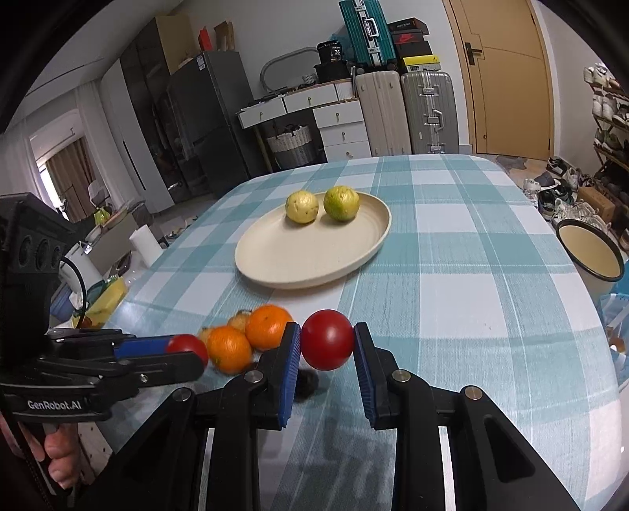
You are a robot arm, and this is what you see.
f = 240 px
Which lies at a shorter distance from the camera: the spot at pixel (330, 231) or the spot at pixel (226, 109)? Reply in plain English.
The closer one is the spot at pixel (330, 231).

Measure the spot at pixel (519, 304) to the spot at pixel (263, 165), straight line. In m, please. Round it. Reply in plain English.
About 2.47 meters, straight-line.

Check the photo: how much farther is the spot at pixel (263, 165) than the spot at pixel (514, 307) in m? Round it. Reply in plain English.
by 2.05 meters

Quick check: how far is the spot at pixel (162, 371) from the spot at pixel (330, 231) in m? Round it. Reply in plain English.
roughly 0.26 meters

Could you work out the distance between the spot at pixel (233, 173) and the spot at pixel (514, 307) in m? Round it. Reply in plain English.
Straight line: 2.48 meters.

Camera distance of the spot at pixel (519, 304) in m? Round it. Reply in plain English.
0.17 meters, roughly.

